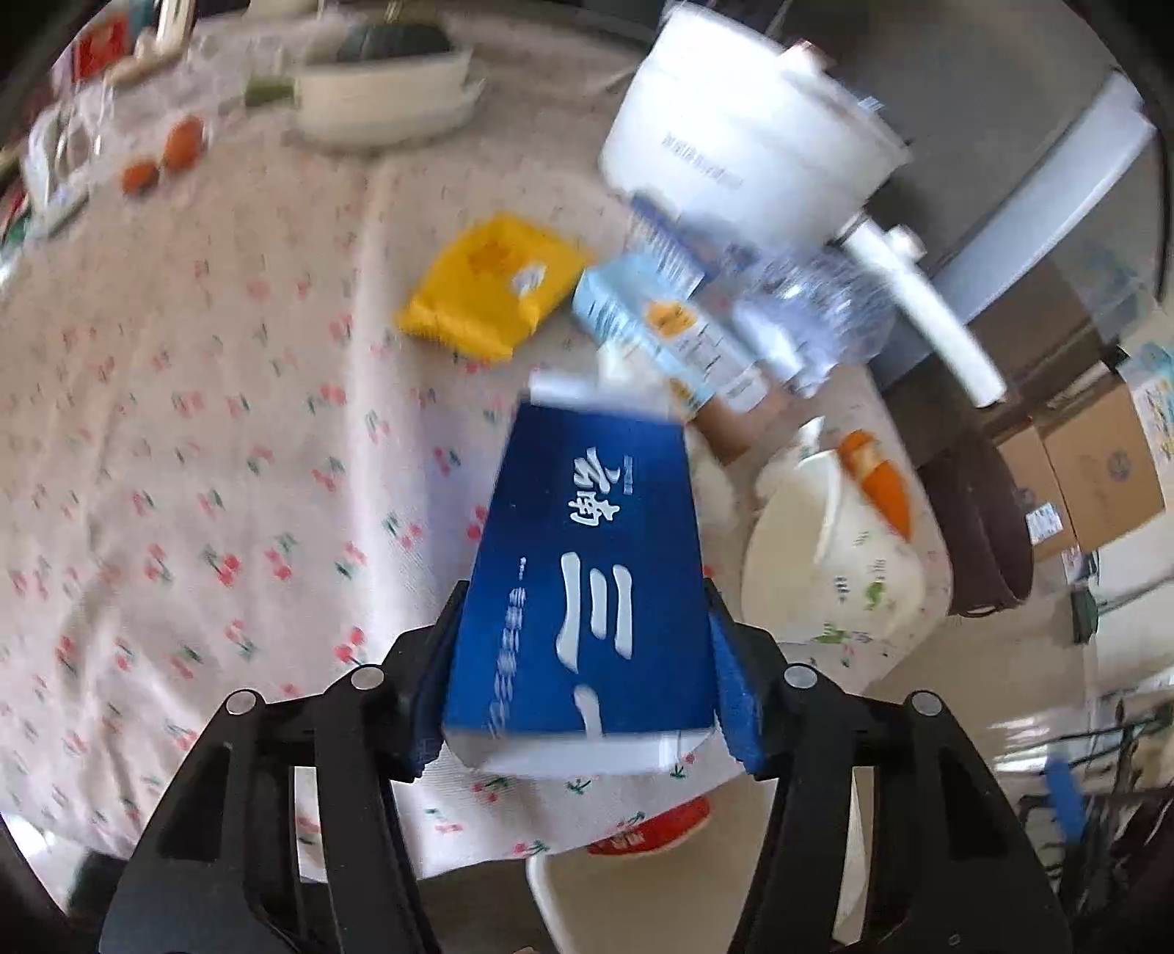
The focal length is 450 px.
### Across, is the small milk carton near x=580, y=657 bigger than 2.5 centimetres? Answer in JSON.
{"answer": true}

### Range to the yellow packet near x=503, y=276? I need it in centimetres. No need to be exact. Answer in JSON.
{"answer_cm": 22}

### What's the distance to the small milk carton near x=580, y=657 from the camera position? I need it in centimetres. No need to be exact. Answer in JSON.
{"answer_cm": 9}

